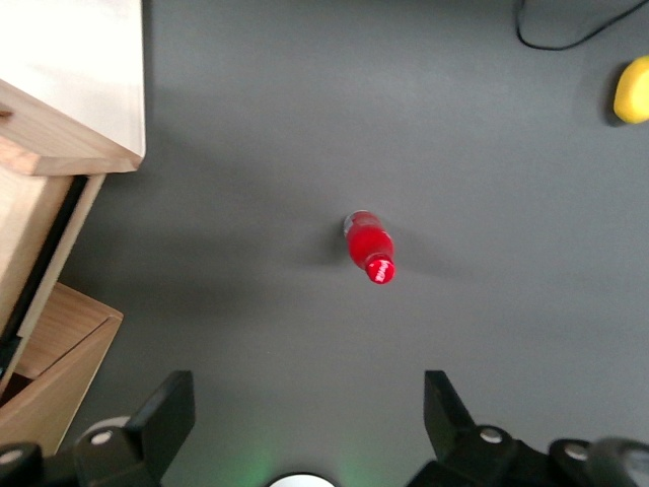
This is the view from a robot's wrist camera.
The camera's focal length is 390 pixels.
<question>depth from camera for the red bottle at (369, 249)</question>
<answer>Roughly 0.42 m from the viewpoint.</answer>
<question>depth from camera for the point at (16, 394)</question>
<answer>Roughly 0.39 m from the viewpoint.</answer>
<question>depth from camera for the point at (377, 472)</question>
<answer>Roughly 0.69 m from the viewpoint.</answer>
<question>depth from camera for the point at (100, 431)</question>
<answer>Roughly 0.12 m from the viewpoint.</answer>
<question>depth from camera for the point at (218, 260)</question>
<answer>Roughly 0.57 m from the viewpoint.</answer>
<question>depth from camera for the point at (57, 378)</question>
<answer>Roughly 0.44 m from the viewpoint.</answer>
